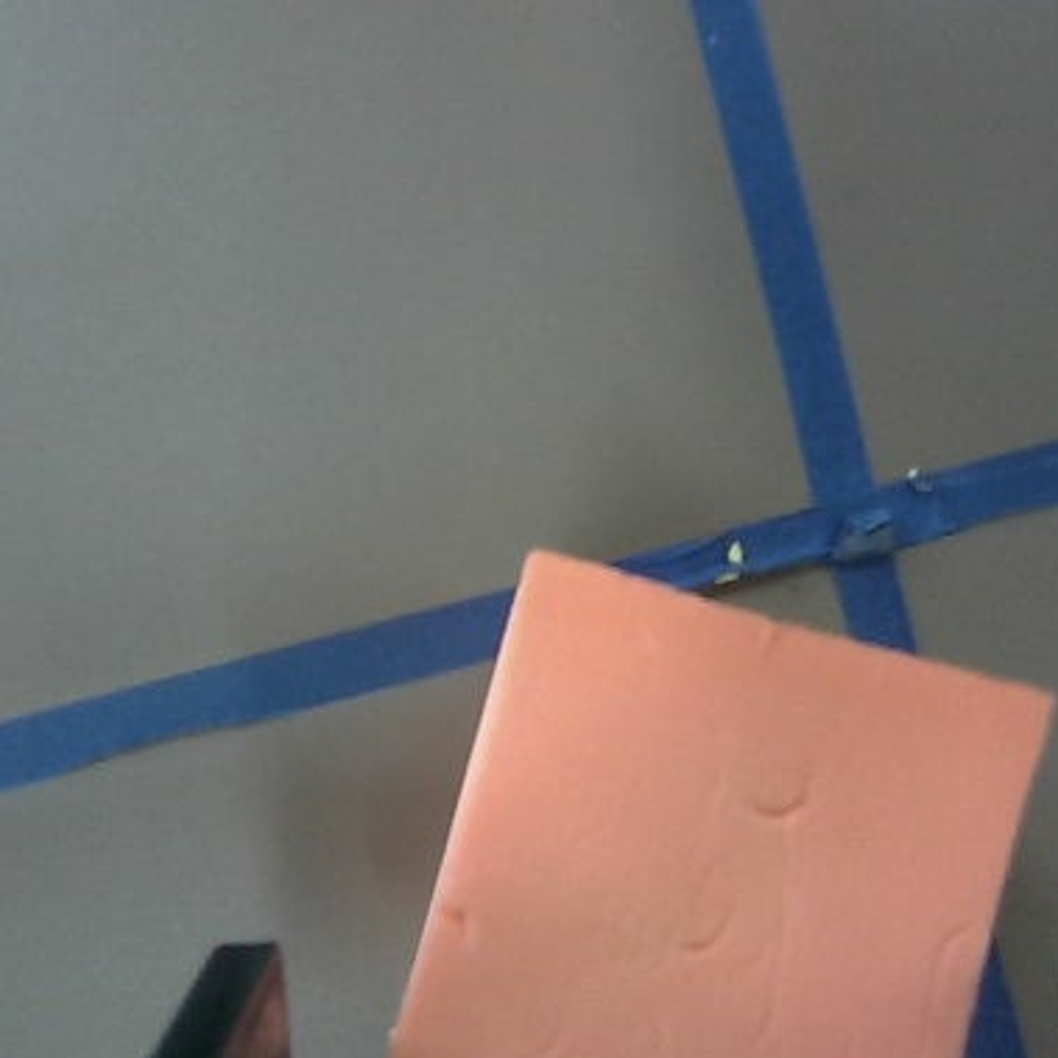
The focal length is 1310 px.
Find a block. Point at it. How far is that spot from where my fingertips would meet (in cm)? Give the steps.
Where the fingertips would meet: pixel (674, 981), depth ≈ 15.9 cm
Block: pixel (710, 928), depth ≈ 13.8 cm
Ahead = object depth - fingertip depth = 13.8 - 15.9 = -2.1 cm
Right of the fingertips ≈ 0.2 cm
Down from the fingertips ≈ -1.1 cm
Straight-line distance = sqrt(ahead^2 + right^2 + down^2) = sqrt((-2.1)^2 + 0.2^2 + (-1.1)^2) = 2.4 cm
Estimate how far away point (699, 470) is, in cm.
20.5
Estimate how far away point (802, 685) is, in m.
0.14
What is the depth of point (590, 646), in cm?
14.0
